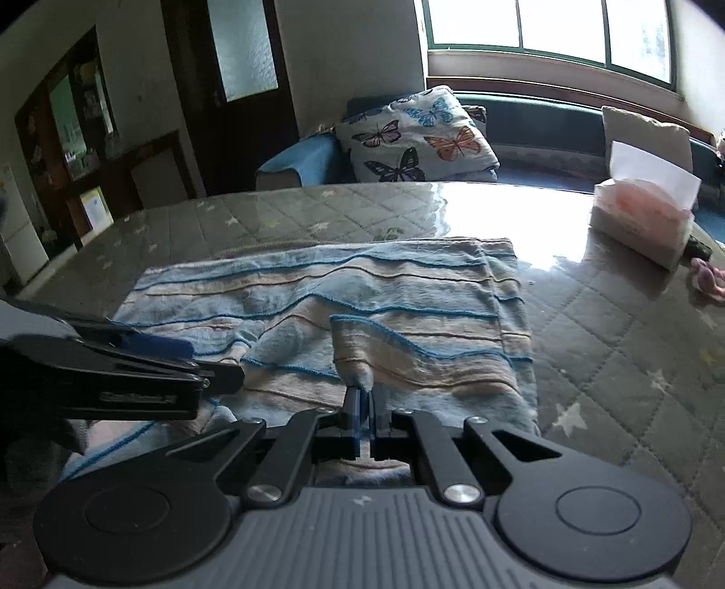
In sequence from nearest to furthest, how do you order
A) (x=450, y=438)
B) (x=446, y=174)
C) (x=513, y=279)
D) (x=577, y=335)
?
(x=450, y=438)
(x=577, y=335)
(x=513, y=279)
(x=446, y=174)

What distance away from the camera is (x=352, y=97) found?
1.621m

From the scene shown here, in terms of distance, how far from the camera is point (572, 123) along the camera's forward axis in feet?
4.122

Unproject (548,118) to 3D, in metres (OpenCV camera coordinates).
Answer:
(0.931, -0.978, 1.292)

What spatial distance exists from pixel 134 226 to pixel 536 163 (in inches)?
67.11

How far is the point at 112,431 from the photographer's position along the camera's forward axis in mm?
194

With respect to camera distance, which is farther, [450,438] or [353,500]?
[450,438]

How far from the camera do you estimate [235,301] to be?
302 mm

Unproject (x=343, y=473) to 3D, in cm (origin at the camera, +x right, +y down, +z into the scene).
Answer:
(-0.9, 7.8, 15.4)

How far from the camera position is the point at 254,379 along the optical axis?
22.4 cm

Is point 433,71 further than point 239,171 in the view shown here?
No

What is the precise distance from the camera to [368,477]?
0.490ft

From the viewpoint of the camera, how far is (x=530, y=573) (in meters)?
0.034

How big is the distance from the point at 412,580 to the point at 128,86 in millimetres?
3079

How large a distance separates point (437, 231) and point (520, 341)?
7.14 inches

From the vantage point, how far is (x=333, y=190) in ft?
1.622

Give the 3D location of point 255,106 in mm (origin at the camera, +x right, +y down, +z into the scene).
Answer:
(-721, -1407, 1888)

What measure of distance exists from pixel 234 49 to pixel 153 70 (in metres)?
0.631

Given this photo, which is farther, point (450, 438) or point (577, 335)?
point (577, 335)

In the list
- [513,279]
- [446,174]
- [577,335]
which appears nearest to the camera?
[577,335]

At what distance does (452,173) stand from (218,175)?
183.4 centimetres

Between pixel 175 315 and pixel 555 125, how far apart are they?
5.898 feet

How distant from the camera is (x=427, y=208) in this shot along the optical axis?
40.4cm
